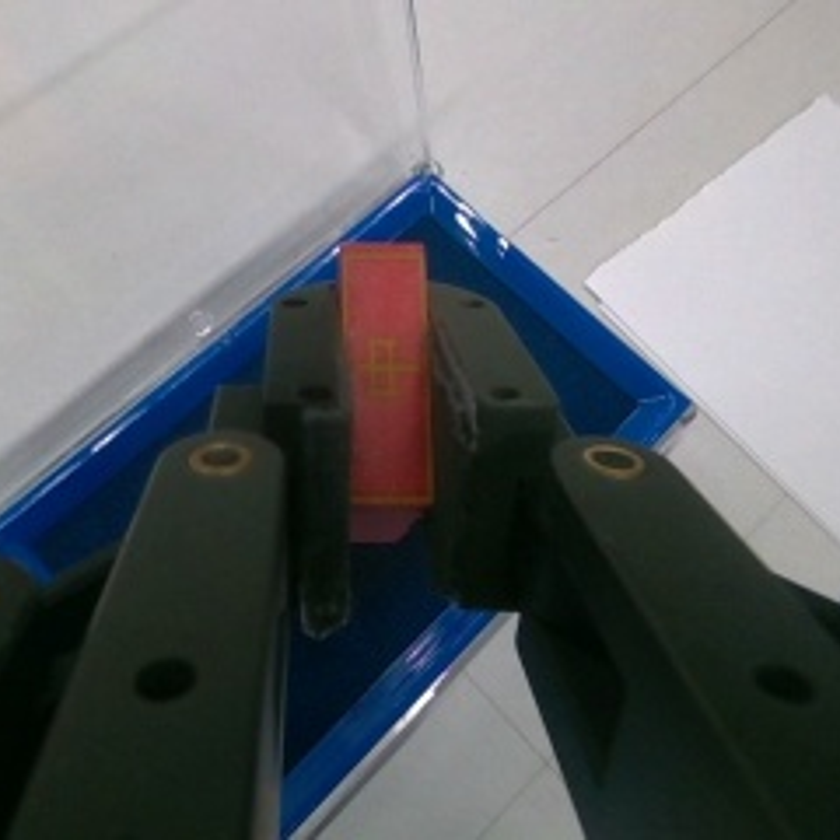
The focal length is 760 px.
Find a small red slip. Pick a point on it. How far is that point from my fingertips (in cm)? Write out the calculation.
Where the fingertips would meet: at (355, 387), depth ~ 10.8 cm
Small red slip: at (386, 323), depth ~ 10.7 cm
Ahead = object depth - fingertip depth = 10.7 - 10.8 = -0.1 cm
Right of the fingertips ~ 0.4 cm
Down from the fingertips ~ -0.9 cm
Straight-line distance = sqrt(ahead**2 + right**2 + down**2) = sqrt((-0.1)**2 + 0.4**2 + (-0.9)**2) = 1.0 cm
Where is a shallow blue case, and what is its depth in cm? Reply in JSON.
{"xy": [362, 673], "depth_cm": 14.6}
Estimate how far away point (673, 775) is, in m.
0.055
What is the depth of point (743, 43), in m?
0.222
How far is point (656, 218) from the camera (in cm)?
20.1
